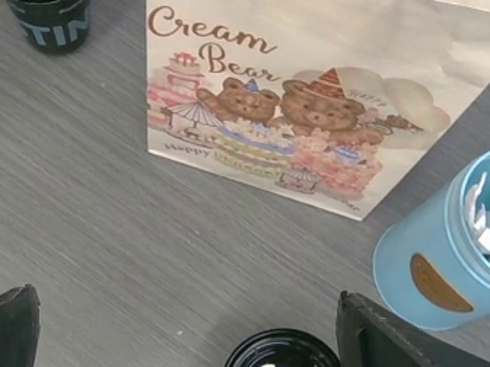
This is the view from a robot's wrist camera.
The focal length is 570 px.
- Annotating this image, I draw a line starting at the cup and ending at the gripper. Does it head right or left?
A: right
B: left
- B: left
- Is a left pan the correct fix for the cup being off-centre?
A: no
B: yes
- A: no
